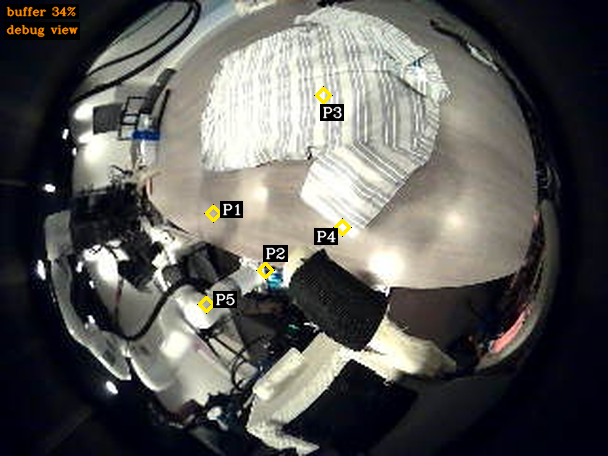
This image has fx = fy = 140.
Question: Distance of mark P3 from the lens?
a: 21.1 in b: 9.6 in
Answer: b

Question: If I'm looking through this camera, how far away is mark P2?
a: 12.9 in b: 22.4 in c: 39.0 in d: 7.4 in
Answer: b

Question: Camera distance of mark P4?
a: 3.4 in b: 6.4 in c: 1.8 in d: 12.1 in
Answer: d

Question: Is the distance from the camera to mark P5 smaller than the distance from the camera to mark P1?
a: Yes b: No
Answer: a

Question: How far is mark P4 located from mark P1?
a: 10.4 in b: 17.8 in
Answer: b

